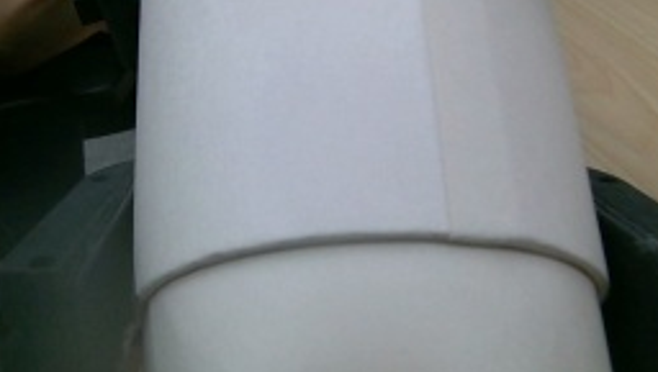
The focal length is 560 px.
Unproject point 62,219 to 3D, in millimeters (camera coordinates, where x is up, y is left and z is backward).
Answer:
(-4, 35, -71)

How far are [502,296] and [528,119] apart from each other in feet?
0.070

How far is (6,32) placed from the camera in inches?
12.87

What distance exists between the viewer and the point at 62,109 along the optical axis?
360mm

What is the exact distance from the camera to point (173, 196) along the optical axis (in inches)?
2.47

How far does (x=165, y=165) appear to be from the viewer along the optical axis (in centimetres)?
6.5

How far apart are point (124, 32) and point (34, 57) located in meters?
0.282

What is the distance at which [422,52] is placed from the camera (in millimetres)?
60

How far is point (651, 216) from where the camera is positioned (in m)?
0.074

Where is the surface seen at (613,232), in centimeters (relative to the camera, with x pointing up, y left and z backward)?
(-0.6, -3.7, -7.5)

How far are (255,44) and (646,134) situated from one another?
0.868 ft

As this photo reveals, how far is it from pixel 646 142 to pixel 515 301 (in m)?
0.251

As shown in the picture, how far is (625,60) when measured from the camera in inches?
12.77

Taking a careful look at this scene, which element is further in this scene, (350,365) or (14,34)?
(14,34)

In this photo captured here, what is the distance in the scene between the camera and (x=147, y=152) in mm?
69

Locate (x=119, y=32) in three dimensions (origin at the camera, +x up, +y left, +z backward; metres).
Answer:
(0.033, 0.045, -0.115)

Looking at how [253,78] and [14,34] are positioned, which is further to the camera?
[14,34]

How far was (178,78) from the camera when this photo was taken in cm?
6.5

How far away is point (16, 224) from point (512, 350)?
45.5cm
